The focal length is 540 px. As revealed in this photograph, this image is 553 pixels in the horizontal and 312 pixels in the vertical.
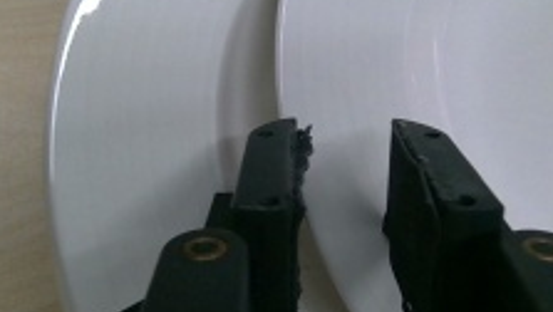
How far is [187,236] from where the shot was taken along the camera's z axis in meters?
0.072

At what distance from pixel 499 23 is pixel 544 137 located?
0.033 m

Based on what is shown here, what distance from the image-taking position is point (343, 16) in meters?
0.114

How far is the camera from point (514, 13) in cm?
14.4

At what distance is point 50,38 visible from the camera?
14.3 cm

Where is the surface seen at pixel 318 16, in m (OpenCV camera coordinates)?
(0.009, -0.029, 0.112)

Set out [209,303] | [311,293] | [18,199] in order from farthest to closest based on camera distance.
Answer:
1. [18,199]
2. [311,293]
3. [209,303]

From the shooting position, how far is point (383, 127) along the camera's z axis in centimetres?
10.9

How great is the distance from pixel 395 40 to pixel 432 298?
6.4 cm

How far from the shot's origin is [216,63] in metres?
0.098

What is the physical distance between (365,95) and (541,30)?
6.9 centimetres

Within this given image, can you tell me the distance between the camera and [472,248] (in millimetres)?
73

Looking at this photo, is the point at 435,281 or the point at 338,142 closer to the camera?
the point at 435,281

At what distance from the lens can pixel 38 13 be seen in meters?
0.144

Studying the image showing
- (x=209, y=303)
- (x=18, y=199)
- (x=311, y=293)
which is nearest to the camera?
(x=209, y=303)

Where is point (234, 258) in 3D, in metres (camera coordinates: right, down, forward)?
(-0.005, 0.013, 0.068)

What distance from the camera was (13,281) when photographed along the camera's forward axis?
11.9 cm

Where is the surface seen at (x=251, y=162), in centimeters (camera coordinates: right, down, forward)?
(-0.4, 0.1, 8.4)

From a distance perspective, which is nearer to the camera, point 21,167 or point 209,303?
point 209,303

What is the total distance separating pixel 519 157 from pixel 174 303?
0.101 meters

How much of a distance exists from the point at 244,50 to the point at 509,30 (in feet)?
0.266

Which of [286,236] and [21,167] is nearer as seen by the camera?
[286,236]
